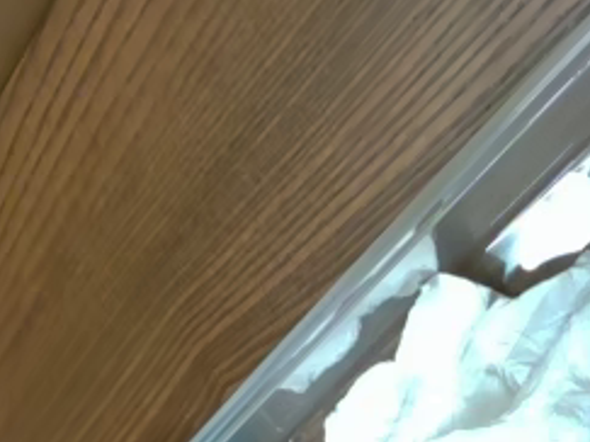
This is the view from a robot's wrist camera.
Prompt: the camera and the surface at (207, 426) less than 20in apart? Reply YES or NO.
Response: YES

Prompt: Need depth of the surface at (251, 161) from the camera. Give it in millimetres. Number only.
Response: 317

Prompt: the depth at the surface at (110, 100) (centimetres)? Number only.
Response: 34.5

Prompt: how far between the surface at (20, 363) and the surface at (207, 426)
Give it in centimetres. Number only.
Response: 11.2

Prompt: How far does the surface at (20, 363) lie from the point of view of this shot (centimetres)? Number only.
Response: 39.4

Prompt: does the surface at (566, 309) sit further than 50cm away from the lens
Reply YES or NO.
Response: NO

